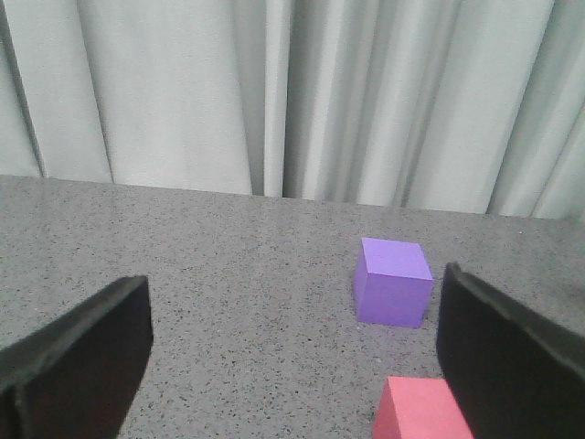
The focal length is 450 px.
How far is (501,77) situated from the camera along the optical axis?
1.907ft

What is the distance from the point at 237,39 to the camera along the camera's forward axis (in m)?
0.58

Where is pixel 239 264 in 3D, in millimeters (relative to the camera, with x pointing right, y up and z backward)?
(-61, -74, -503)

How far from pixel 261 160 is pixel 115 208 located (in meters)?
0.21

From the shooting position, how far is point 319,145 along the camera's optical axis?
2.079 ft

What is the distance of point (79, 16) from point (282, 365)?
18.67 inches

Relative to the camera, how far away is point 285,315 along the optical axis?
439mm

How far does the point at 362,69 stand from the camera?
0.62 metres

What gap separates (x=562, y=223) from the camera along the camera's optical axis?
0.67 metres

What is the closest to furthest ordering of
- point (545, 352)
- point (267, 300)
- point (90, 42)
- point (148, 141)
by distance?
point (545, 352) → point (267, 300) → point (90, 42) → point (148, 141)

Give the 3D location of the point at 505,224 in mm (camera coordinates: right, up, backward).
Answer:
(305, -36, -647)

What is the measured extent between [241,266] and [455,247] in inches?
10.96

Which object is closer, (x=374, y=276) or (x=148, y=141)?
(x=374, y=276)

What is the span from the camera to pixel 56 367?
0.07 metres

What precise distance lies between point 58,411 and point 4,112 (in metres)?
0.64

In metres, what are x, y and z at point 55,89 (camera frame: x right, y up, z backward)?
(-0.297, 0.138, -0.565)

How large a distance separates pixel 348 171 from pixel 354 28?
20.9cm

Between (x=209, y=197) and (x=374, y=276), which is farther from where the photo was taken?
(x=209, y=197)

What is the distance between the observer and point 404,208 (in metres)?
0.66

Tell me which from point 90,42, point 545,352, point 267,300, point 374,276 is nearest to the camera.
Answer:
point 545,352

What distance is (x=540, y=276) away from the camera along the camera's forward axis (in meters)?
0.54

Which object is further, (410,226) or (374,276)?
(410,226)

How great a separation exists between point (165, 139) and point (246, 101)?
0.12 metres
